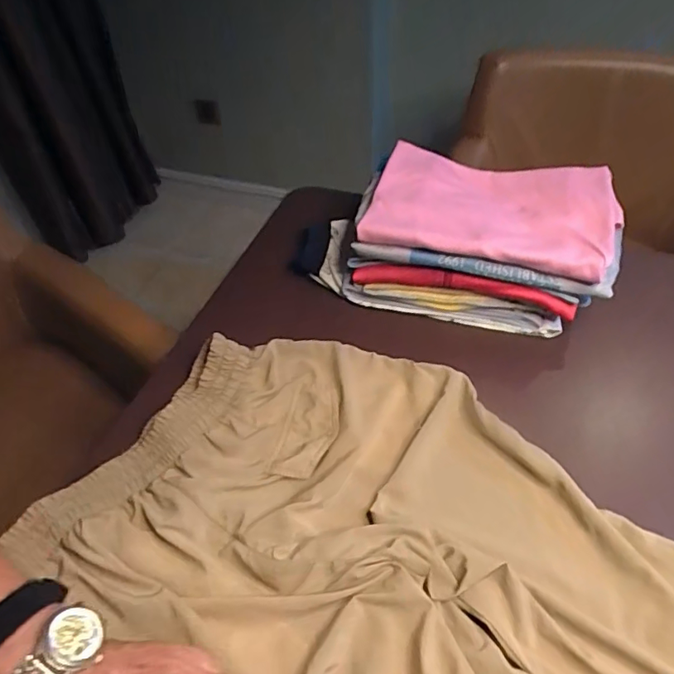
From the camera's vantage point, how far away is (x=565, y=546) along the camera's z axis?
19.70 inches

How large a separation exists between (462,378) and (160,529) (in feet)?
1.160

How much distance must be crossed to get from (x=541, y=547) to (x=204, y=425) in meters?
0.359

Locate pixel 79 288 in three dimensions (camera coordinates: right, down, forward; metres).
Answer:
(-0.487, -0.092, 1.019)

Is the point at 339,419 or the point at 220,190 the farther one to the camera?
the point at 220,190

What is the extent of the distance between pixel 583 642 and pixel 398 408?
266 millimetres

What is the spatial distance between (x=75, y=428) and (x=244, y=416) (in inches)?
24.91

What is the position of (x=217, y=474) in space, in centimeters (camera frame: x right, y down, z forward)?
(-12.1, 13.9, 54.4)

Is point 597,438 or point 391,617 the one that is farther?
point 597,438

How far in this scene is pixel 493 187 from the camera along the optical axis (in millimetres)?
740

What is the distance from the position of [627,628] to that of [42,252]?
1094 millimetres

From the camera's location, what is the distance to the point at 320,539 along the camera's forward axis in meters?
0.497

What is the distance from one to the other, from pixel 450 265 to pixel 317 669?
1.436 feet

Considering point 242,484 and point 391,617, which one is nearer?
point 391,617

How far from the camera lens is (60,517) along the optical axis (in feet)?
1.650

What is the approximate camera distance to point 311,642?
0.450 metres

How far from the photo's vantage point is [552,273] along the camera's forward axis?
0.611 meters

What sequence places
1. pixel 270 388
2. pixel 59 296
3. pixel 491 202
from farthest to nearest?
1. pixel 59 296
2. pixel 491 202
3. pixel 270 388

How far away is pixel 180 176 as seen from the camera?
2.126 metres

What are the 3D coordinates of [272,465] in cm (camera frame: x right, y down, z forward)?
(-6.7, 13.5, 56.2)

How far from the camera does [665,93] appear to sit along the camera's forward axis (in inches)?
49.60

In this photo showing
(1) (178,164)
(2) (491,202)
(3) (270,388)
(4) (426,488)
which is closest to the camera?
(4) (426,488)

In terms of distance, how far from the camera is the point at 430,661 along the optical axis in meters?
0.429
